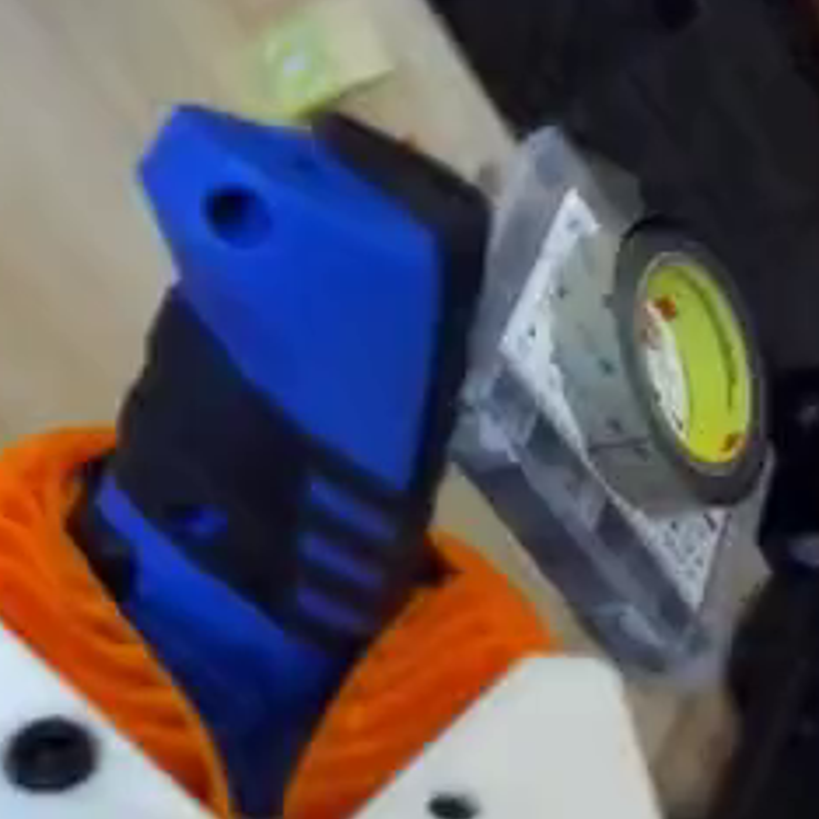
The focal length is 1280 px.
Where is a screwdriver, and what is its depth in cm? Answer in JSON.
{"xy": [285, 449], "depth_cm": 15.3}
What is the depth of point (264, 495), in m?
0.155
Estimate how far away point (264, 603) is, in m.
0.160
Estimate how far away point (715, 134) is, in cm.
276.4
